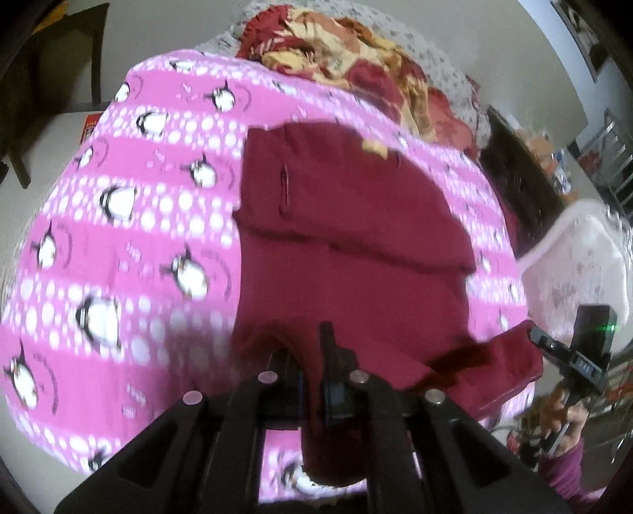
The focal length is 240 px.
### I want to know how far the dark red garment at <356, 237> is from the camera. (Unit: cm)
Roughly 29.2 cm

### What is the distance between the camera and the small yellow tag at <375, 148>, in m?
Roughly 0.361 m

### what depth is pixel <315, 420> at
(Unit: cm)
Roughly 7.3 cm

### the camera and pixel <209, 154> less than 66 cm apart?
Yes

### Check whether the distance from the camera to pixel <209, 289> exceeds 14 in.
No

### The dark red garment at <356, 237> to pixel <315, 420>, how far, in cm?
Roughly 24.1 cm

